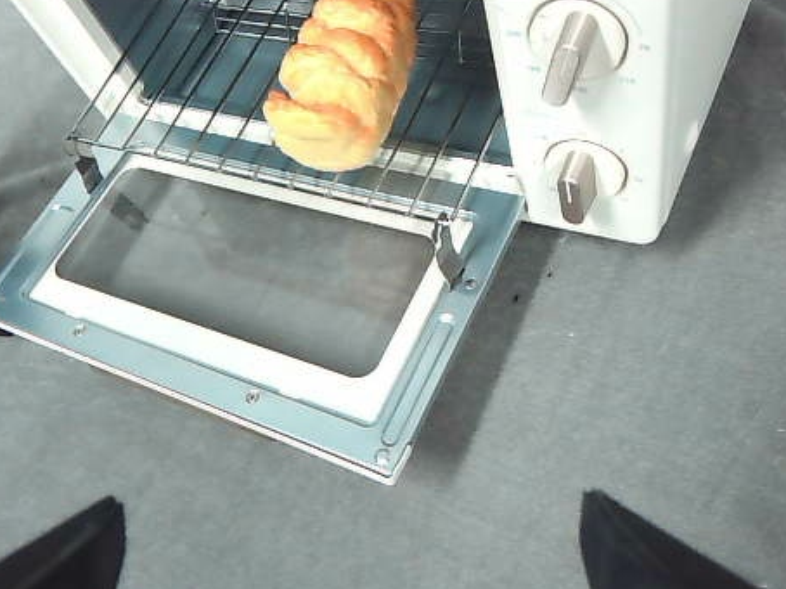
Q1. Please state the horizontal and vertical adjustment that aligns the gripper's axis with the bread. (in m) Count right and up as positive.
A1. [-0.002, 0.054]

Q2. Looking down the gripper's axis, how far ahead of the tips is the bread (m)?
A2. 0.275

